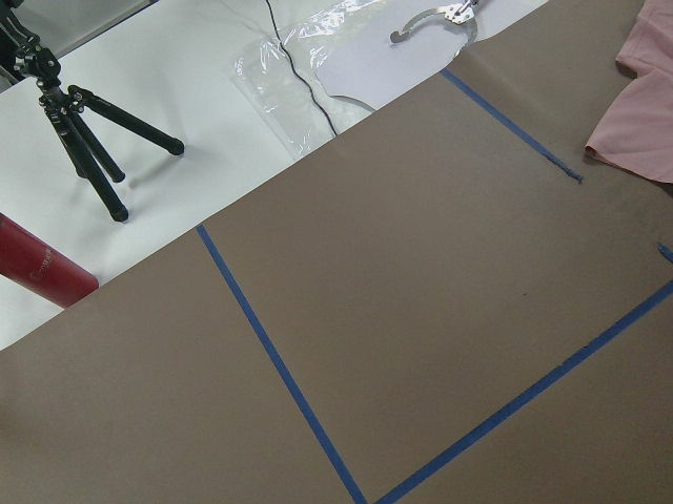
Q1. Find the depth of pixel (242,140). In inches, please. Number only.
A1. 33.2

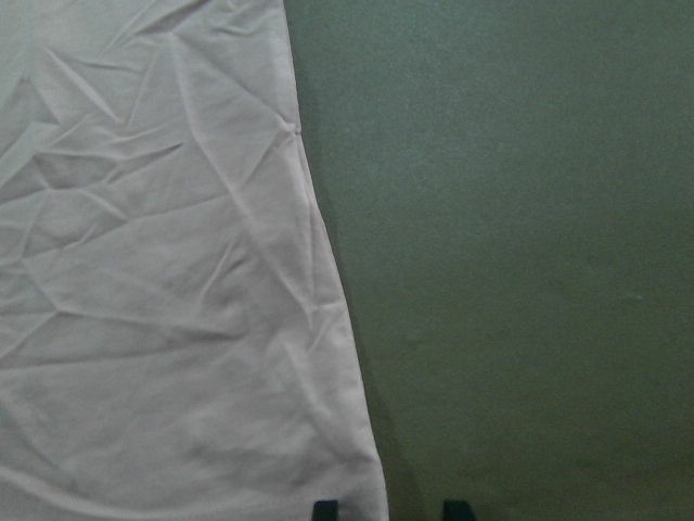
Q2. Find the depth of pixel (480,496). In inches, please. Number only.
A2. 5.9

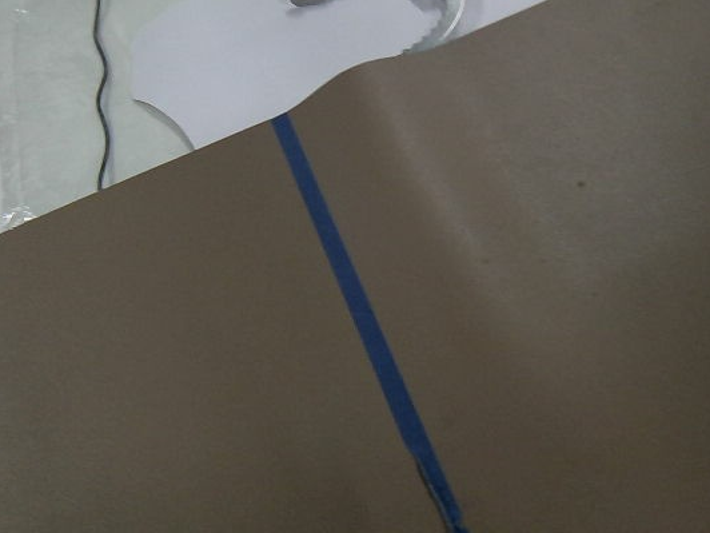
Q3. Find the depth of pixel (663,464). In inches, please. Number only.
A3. 9.9

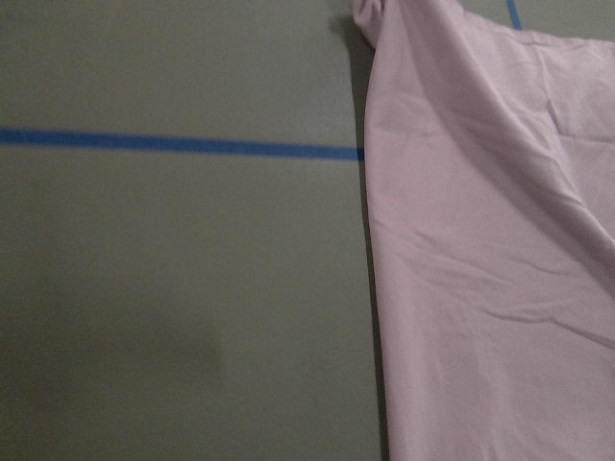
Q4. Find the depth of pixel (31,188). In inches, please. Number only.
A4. 8.7

